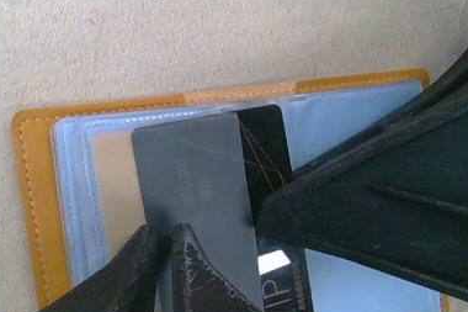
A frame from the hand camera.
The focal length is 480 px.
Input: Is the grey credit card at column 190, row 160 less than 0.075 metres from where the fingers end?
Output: yes
